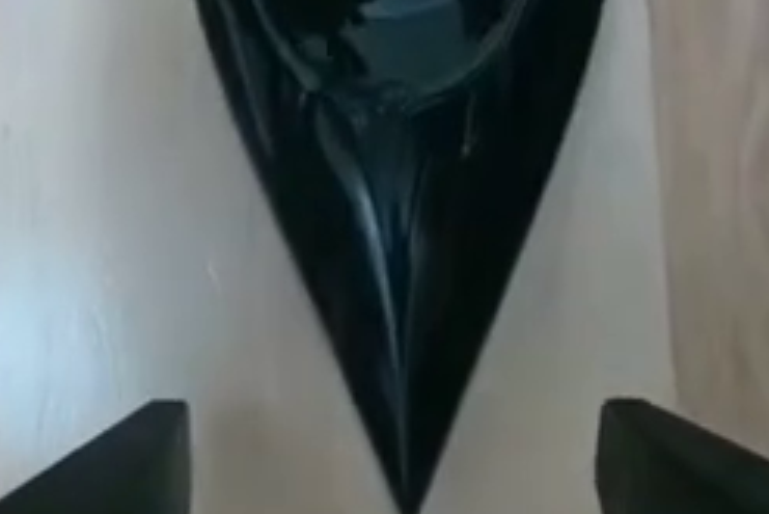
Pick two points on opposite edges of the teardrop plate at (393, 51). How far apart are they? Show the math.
Actual size ≈ 4.3 cm
Edge pixels: (254, 163), (585, 52)
Apparent size = √((585 − 254)² + (163 − 52)²) = 349 px
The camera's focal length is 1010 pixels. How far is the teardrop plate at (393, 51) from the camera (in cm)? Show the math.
Depth = focal length × actual size ÷ apparent size = 1010 × 4.3 ÷ 349 = 12.4 cm
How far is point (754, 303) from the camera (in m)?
0.127
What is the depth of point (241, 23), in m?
0.121
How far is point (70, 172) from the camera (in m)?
0.129
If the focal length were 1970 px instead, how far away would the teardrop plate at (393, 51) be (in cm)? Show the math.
Depth = focal length × actual size ÷ apparent size = 1970 × 4.3 ÷ 349 = 24.3 cm
